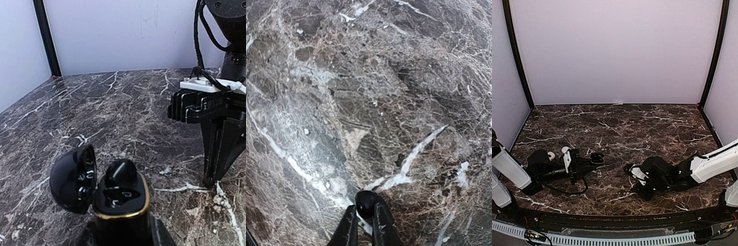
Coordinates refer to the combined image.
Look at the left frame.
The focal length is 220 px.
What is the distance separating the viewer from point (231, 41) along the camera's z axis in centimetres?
19.7

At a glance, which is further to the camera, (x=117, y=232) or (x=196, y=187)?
(x=196, y=187)

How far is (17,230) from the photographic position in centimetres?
23.4

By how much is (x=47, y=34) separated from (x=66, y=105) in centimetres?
44.0

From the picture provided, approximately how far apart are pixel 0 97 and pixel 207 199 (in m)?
0.670

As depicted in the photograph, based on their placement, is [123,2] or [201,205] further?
[123,2]

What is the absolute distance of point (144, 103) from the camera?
1.583ft

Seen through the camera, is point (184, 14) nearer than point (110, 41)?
Yes

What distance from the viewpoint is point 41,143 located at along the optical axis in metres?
0.411

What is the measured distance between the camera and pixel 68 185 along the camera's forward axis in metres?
0.075

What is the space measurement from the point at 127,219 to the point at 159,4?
71.5 centimetres

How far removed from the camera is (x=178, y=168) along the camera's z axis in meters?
0.292

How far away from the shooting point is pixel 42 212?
25.9 cm

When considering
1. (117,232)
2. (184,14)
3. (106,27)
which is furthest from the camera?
(106,27)

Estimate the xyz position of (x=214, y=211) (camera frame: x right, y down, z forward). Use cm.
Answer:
(10.6, 10.3, 21.8)

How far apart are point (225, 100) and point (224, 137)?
0.042 meters

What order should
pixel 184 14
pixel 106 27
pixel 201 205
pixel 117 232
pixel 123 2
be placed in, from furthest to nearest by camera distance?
1. pixel 106 27
2. pixel 123 2
3. pixel 184 14
4. pixel 201 205
5. pixel 117 232

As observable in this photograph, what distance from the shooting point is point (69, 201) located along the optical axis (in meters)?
0.073

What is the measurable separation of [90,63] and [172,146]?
24.02 inches

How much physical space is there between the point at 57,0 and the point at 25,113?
489mm

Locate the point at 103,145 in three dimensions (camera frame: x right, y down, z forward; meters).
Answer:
(-0.034, 0.039, 0.372)

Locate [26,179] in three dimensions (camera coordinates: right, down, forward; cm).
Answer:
(-15.8, 9.4, 32.1)

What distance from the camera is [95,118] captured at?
0.463 m
